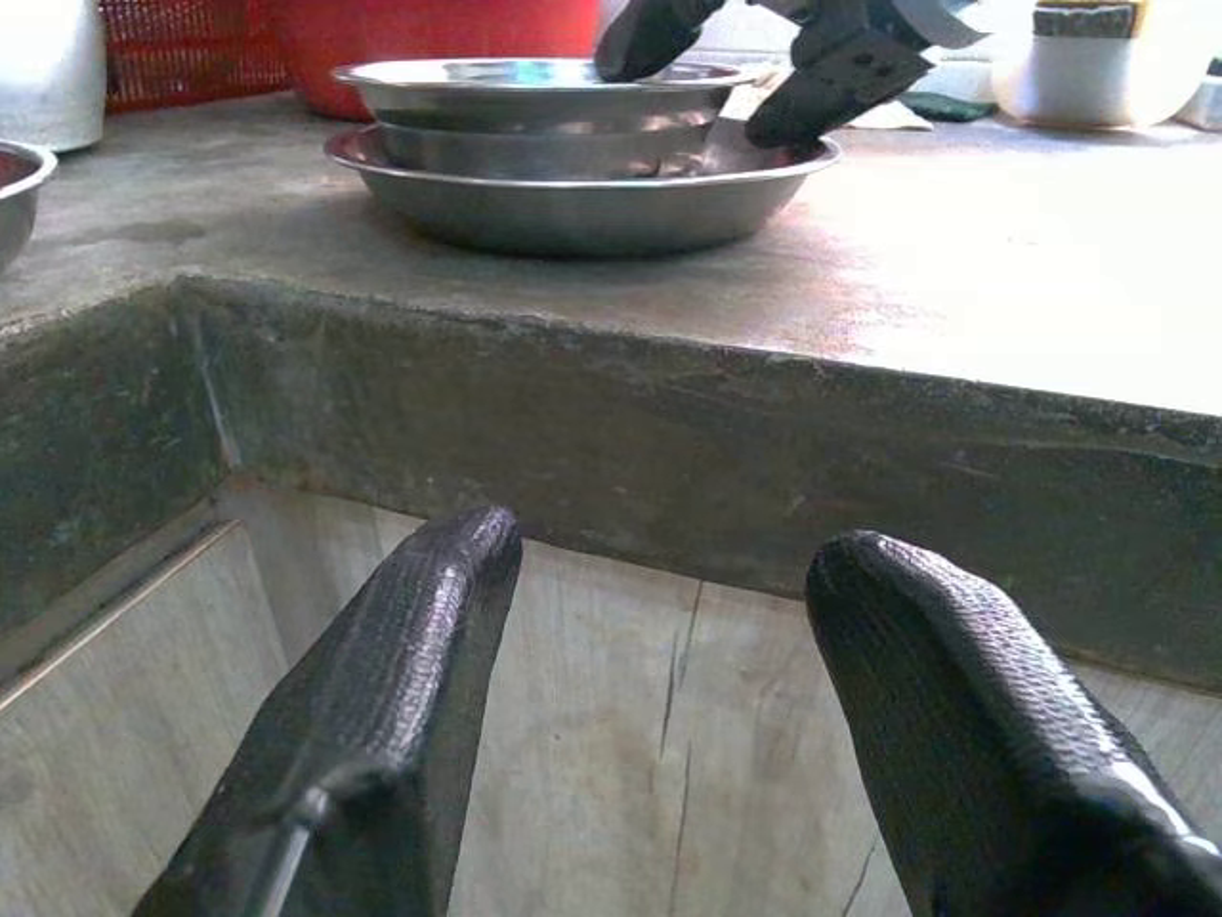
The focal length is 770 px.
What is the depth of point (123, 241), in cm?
26.8
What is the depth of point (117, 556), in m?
0.234
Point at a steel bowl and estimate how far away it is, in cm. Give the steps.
Pixel: (711, 199)
Opposite edges: (373, 193), (799, 186)
Apparent span = sqrt((799 - 373)^2 + (193 - 186)^2) = 426 px
Actual span ≈ 14.0 cm
Distance = focal length * actual span / apparent span = 770 * 14.0 / 426 = 25.3 cm
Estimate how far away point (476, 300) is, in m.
0.221
